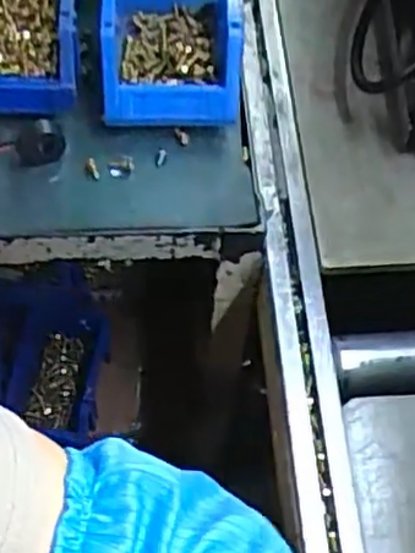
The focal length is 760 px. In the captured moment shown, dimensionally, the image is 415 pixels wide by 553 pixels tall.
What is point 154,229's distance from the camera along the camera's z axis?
0.610 m

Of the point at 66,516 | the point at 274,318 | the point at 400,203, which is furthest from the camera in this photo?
the point at 400,203

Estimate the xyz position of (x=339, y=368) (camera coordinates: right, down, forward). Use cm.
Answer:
(10.5, 7.3, 60.1)

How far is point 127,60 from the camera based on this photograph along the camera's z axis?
0.684 metres

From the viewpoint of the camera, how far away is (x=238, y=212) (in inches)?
24.38

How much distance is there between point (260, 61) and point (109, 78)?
182 mm

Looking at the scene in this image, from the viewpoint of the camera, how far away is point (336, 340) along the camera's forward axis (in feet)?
2.029

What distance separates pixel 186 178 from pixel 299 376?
0.623 ft

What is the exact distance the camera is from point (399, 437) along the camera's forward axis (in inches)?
21.63

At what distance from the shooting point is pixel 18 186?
0.635m

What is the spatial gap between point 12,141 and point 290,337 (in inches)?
10.74

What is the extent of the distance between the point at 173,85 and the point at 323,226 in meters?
0.170

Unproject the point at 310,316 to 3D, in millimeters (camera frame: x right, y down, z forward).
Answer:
(81, 32, 606)

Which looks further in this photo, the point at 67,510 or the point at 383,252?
the point at 383,252

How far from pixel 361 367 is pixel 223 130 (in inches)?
8.83

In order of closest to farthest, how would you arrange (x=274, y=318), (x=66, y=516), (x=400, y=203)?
(x=66, y=516) < (x=274, y=318) < (x=400, y=203)

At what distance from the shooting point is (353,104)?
2.382 ft

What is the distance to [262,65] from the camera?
29.94 inches

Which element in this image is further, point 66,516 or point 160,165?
point 160,165

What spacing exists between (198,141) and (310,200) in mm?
112

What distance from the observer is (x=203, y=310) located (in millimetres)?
960

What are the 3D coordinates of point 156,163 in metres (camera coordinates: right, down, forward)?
(-0.043, -0.090, 0.649)
